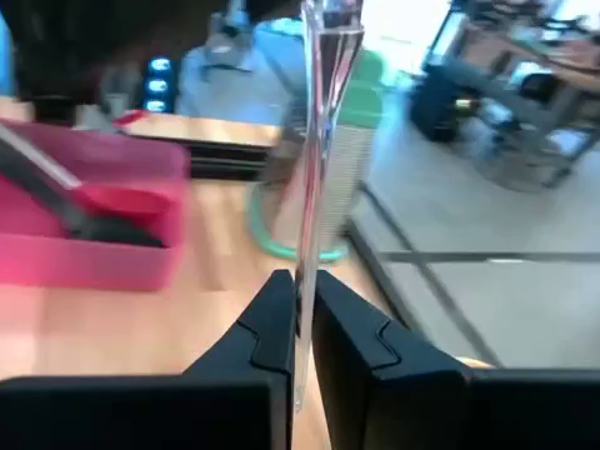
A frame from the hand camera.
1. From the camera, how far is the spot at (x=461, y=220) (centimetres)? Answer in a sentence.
From where the picture was taken, the spot at (x=461, y=220) is about 257 centimetres away.
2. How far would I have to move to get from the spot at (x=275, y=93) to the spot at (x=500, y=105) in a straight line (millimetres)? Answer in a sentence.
Measured in 3D, the distance from the spot at (x=275, y=93) to the spot at (x=500, y=105) is 1738 millimetres.
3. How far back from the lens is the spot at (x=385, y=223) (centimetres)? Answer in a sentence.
From the lens, the spot at (x=385, y=223) is about 230 centimetres away.
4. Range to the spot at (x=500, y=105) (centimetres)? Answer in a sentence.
The estimated depth of the spot at (x=500, y=105) from the camera is 324 centimetres.
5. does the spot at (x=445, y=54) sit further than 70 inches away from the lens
yes
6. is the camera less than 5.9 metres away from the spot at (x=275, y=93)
yes
